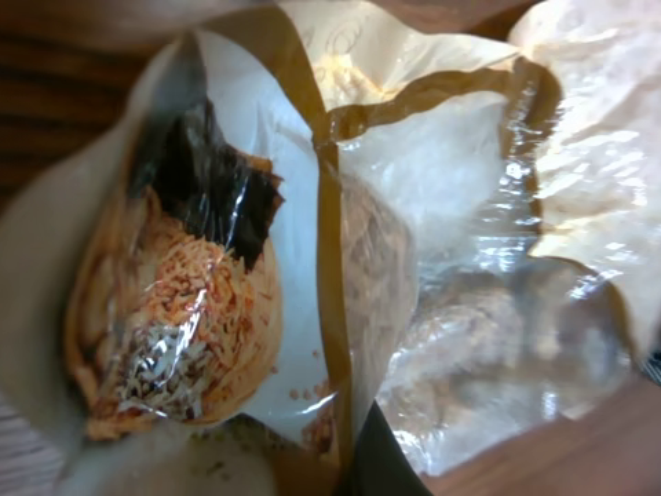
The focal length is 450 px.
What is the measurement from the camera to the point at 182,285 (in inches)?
2.81

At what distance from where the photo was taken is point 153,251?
0.072m

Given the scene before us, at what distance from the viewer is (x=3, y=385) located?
8.0cm

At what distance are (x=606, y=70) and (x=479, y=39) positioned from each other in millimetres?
49

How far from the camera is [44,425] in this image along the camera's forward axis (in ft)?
0.278

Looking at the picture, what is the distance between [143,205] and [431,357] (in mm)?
90

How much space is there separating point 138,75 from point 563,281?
140 mm

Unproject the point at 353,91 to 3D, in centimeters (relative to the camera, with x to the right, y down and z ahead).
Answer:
(0.4, -3.0, 8.8)

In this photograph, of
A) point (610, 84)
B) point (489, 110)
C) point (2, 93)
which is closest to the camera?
point (2, 93)

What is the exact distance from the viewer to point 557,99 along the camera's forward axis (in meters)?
0.117

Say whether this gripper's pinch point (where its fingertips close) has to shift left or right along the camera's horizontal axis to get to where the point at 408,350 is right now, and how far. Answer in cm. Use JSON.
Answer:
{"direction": "right", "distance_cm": 2.9}

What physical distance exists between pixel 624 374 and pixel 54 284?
21.4 centimetres

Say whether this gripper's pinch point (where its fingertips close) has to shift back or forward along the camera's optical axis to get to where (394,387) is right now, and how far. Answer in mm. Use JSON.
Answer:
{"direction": "forward", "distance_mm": 33}

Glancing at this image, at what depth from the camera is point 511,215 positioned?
0.122 meters

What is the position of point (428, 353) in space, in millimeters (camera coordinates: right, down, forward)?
(27, 29, 127)

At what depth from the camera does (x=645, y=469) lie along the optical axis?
308 millimetres

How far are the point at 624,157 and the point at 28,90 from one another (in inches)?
6.17

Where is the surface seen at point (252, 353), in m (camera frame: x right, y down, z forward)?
(-0.013, 0.018, 0.074)

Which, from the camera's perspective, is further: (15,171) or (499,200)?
(499,200)

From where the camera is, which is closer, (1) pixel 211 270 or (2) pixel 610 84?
(1) pixel 211 270

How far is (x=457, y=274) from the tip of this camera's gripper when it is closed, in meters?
0.056

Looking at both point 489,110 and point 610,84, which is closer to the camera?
point 489,110

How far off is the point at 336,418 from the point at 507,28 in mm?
90

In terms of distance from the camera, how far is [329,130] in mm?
88

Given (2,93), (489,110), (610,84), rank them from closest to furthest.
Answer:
(2,93), (489,110), (610,84)

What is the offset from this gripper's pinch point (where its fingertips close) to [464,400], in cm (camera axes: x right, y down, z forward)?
(5.1, 1.5, 5.1)

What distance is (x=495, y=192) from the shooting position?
11.6cm
